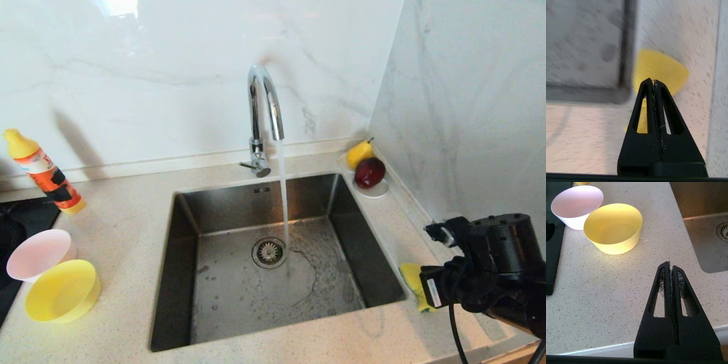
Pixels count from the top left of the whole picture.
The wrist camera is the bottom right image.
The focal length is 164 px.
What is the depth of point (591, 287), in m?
0.316
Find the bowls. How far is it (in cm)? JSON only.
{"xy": [612, 228], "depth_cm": 38.6}
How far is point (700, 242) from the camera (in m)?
0.636
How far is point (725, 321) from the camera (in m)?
0.270
